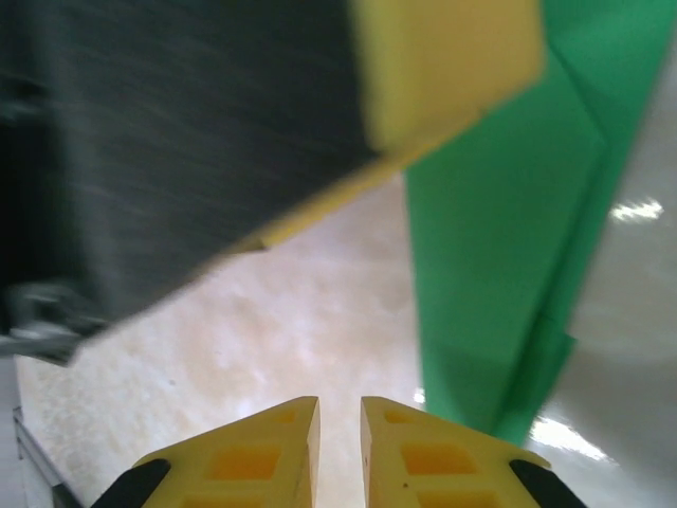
Pixel <566, 94> is how far from the camera?
1. 8.8 cm
2. 4.9 cm
3. 15.8 cm
4. 28.4 cm
Answer:
1
distance camera pixel <72, 417>
1. 207.8 cm
2. 116.5 cm
3. 36.6 cm
4. 65.3 cm
Answer:
3
So how far away from us is pixel <570, 431> in this picture?
1. 18.9 cm
2. 9.6 cm
3. 4.8 cm
4. 2.4 cm
Answer:
2
Distance from camera: which is greater, pixel <2, 380> or pixel <456, 144>?
1. pixel <2, 380>
2. pixel <456, 144>
Answer:
1
What's farther from the viewpoint: pixel <174, 434> or pixel <506, 280>?
1. pixel <174, 434>
2. pixel <506, 280>
Answer:
1
How far from pixel <570, 431> is pixel <174, 434>?
1. 21.1 cm
2. 39.5 cm
Answer:
1
How much is the distance from pixel <506, 280> to pixel <456, 144>?
1. 3.6 cm
2. 7.7 cm
Answer:
1
